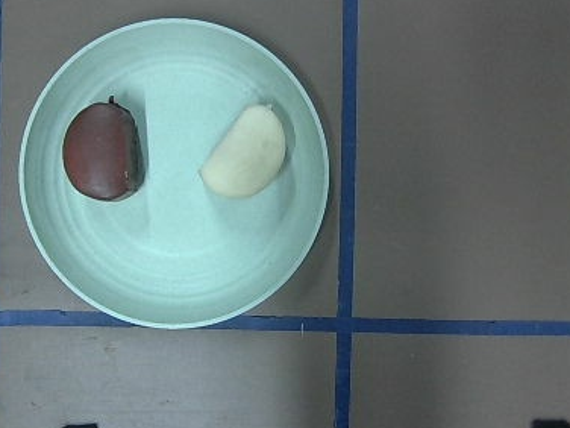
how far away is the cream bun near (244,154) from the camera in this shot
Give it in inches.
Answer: 17.3 inches
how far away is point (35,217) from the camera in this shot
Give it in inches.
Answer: 17.9 inches
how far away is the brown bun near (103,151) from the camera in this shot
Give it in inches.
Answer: 17.0 inches
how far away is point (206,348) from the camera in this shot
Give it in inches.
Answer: 19.0 inches
